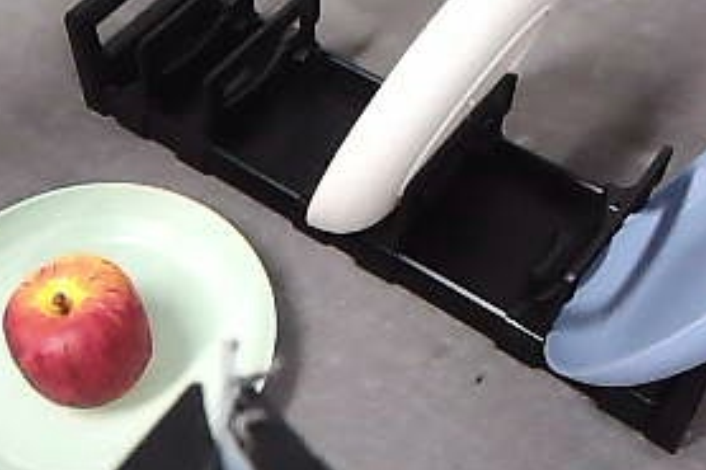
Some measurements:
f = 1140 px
**Question:** Distance from the green plate at (26, 450) to the black plate rack at (493, 235), in cm? Format: JSON
**Answer:** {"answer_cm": 28}

**Question:** Width of the dark red apple at (77, 323) please. [cm] Format: JSON
**Answer:** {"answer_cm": 7}

